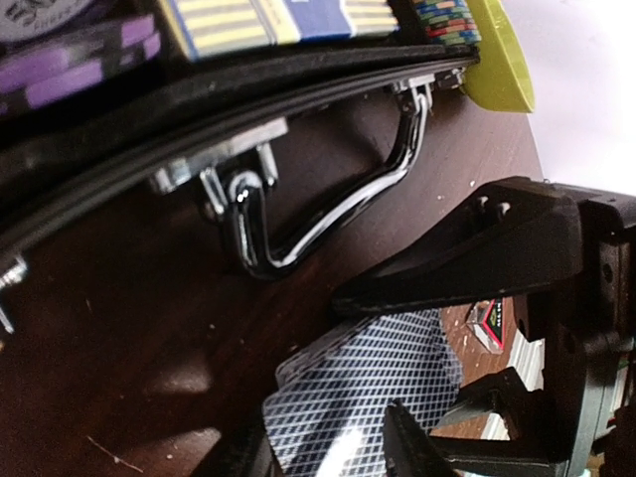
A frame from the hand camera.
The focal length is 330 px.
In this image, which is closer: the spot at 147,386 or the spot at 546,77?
The spot at 147,386
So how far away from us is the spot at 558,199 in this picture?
Around 6.9 cm
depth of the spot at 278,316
Around 10.3 cm
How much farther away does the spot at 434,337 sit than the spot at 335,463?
Around 4.5 cm
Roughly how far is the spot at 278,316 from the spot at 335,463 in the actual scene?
Around 5.0 cm
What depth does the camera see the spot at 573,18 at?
Around 33.9 cm
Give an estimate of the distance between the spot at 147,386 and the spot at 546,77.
Around 62.8 cm
